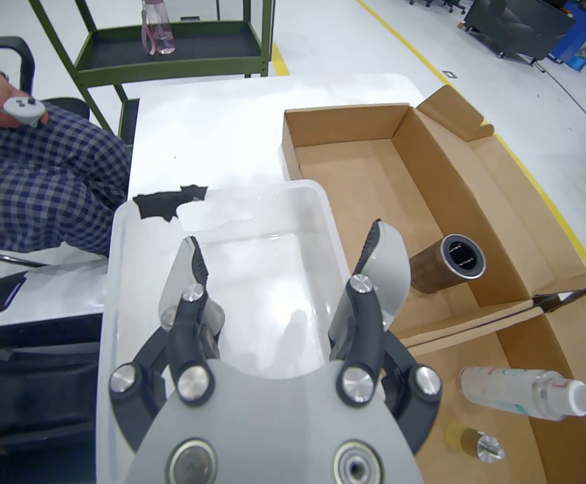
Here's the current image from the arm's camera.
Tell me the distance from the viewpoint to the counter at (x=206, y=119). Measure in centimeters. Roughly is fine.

The depth is 39 centimeters.

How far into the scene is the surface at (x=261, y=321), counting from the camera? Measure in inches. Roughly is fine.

Looks like 10 inches.

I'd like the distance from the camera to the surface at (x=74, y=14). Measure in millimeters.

1837 millimeters.

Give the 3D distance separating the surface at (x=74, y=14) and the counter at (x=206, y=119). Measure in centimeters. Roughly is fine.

About 304 centimeters.

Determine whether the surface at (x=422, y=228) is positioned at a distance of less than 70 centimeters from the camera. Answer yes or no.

yes

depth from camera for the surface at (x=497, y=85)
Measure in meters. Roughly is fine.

Depth: 1.92 meters.

